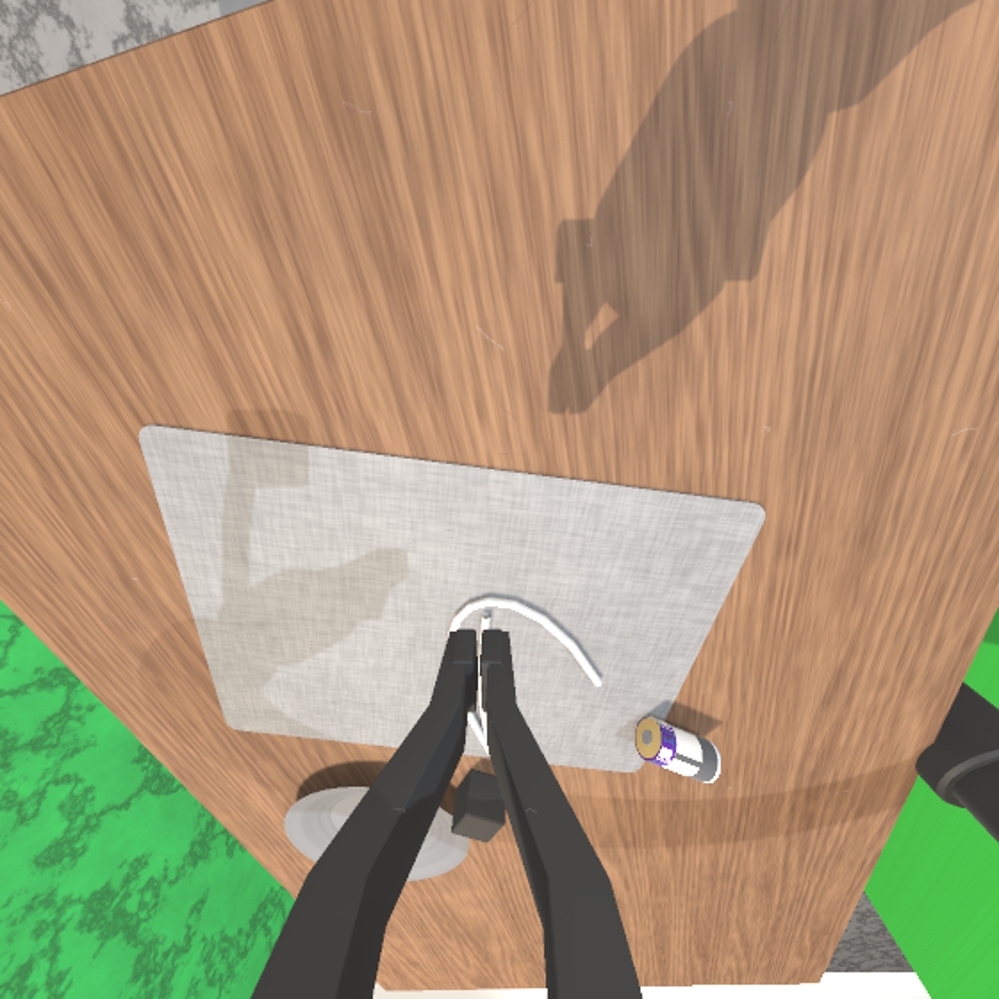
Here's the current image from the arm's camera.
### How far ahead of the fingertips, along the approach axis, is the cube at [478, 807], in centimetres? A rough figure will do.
It's 9cm.

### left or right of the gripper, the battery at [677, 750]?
Right, no doubt.

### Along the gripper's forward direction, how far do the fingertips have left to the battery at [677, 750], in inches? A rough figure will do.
It's 3in.

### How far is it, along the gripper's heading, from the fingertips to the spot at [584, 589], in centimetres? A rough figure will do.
It's 12cm.

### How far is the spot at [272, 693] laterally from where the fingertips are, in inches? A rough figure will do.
8in left, more or less.

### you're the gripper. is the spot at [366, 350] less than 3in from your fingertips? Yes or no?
no

